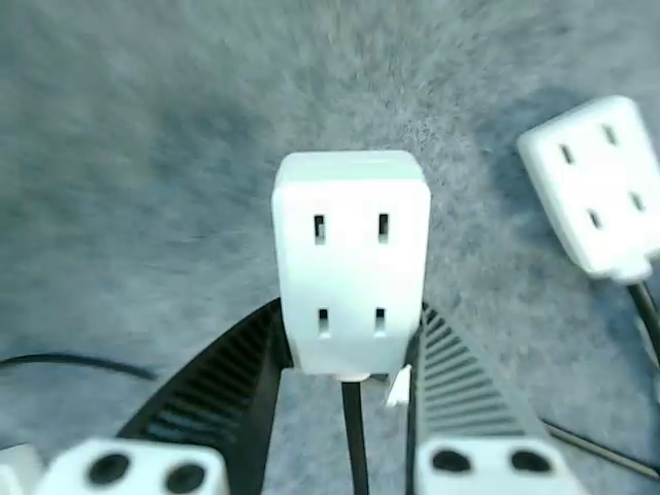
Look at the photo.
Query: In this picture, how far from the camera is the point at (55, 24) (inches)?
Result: about 6.4 in
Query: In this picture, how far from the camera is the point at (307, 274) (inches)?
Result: about 4.3 in
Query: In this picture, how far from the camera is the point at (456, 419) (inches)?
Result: about 3.4 in
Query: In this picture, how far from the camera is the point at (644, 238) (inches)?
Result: about 5.9 in
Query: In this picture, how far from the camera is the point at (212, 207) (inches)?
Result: about 7.0 in
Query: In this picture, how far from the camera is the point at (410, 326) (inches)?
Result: about 4.6 in
